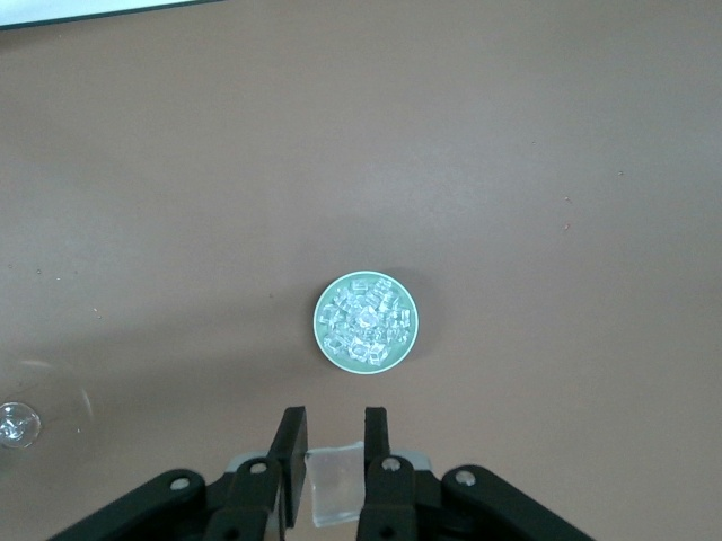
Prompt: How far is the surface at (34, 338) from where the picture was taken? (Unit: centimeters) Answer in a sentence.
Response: I'd estimate 61.5 cm.

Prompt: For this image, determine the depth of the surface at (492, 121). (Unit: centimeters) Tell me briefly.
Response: 58.8 cm from the camera.

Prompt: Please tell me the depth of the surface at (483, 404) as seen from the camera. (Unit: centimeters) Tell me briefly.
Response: Close to 62.2 cm.

